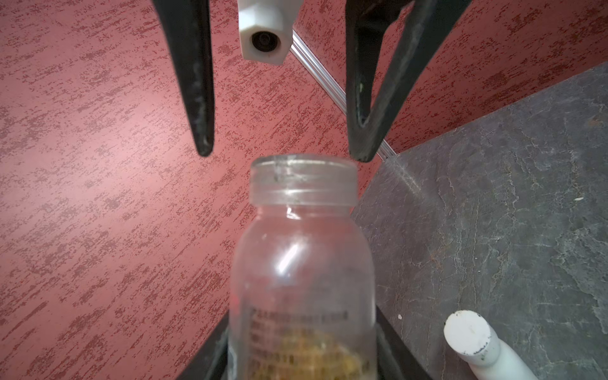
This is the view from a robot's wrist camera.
1. Range to the bottle near <302, 250>?
61 millimeters
2. Taking 500 millimeters as the threshold, is the point at <480, 245> beyond it from the camera?
no
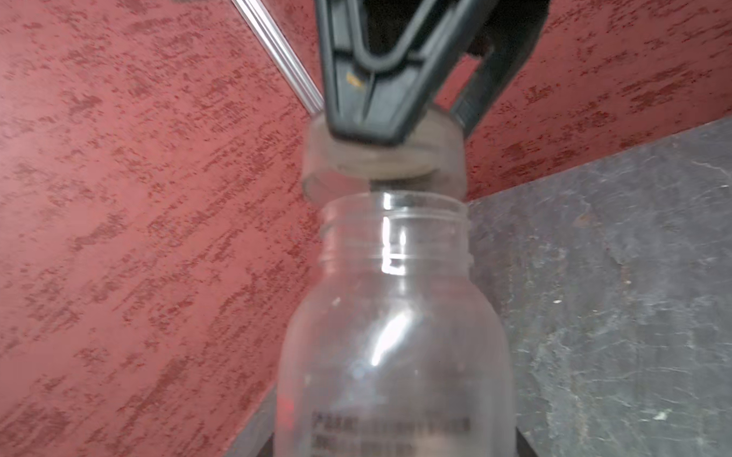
3. Range to the point at <666, 194>?
377 millimeters
4. Taking 430 millimeters as the threshold, is the point at <630, 390> beyond it from the camera?
no
